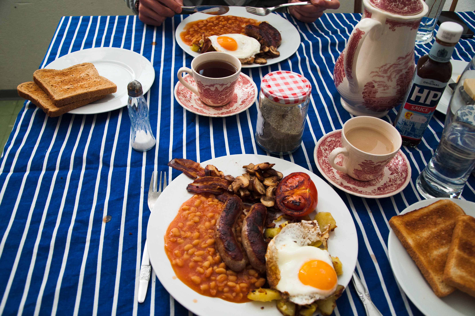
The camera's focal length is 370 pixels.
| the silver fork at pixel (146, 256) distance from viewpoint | 44.2 cm |
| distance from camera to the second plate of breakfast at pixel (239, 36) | 72.3 cm |
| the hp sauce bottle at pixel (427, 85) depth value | 50.5 cm |
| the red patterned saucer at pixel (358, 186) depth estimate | 51.0 cm |
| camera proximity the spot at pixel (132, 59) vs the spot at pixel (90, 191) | The spot at pixel (90, 191) |
